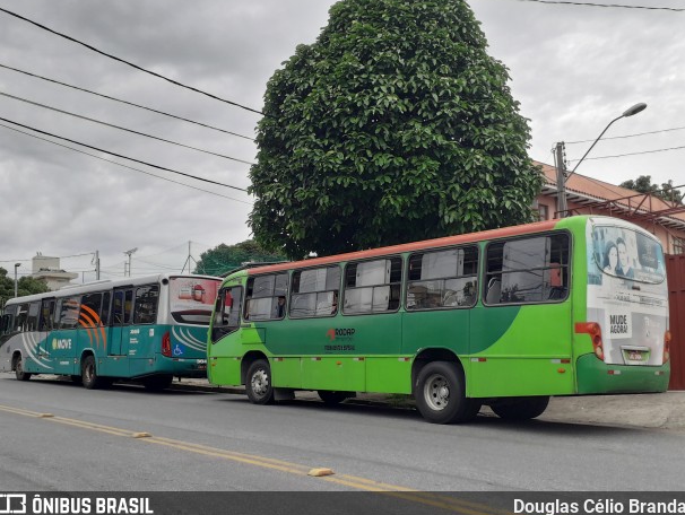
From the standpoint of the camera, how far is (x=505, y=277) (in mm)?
11107

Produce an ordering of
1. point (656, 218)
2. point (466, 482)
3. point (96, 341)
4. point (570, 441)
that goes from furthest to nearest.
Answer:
1. point (656, 218)
2. point (96, 341)
3. point (570, 441)
4. point (466, 482)

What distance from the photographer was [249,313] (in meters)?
16.1

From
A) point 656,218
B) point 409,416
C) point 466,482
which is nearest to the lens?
point 466,482

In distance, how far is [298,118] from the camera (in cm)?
1643

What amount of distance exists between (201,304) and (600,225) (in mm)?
11358

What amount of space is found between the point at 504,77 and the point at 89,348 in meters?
13.0

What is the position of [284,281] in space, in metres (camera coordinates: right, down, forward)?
(-1.17, 0.49, 15.32)

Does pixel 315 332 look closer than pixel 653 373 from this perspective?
No

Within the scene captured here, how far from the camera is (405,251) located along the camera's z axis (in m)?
12.8

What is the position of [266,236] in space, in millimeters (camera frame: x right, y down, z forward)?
(-1777, -487, 17798)

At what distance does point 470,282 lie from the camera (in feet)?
38.1

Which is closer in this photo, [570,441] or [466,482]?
[466,482]

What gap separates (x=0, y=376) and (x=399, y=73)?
20770 mm

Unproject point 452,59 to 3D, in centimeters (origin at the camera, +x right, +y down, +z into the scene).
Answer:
(229, -412, 1587)

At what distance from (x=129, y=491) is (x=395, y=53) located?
1136cm

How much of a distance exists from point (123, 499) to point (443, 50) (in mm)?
12041

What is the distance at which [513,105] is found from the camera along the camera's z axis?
55.5 feet

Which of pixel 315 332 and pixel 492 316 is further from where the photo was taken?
pixel 315 332

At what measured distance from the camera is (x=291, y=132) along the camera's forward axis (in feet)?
53.8

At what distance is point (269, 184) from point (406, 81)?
12.5ft

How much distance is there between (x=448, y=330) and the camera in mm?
11797

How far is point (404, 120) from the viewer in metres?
15.5
